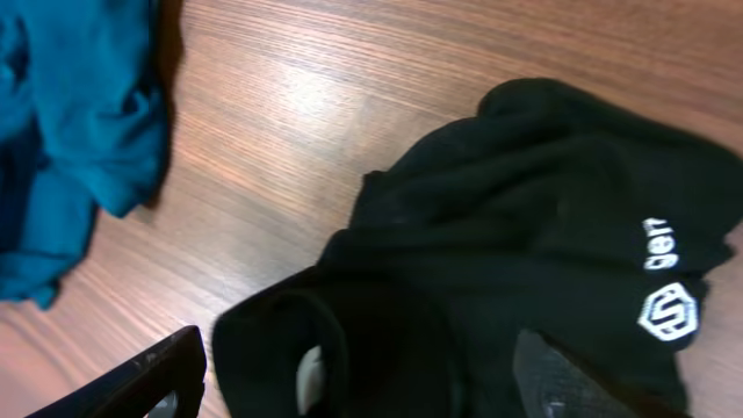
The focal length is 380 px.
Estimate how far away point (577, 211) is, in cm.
16.0
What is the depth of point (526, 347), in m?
0.089
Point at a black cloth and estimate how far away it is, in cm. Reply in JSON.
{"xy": [548, 218], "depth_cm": 16.6}
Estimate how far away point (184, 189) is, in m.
0.300
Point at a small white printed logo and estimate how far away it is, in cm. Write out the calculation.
Position in the image: (669, 319)
Edges: (643, 327), (694, 301)
Apparent size = √((694 - 643)² + (327 - 301)²) = 57 px
Real size ≈ 2.5 cm
Depth = focal length · real size / apparent size = 380 · 2.5 / 57 = 16.7 cm
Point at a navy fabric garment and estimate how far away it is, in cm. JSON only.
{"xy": [84, 115], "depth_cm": 29.9}
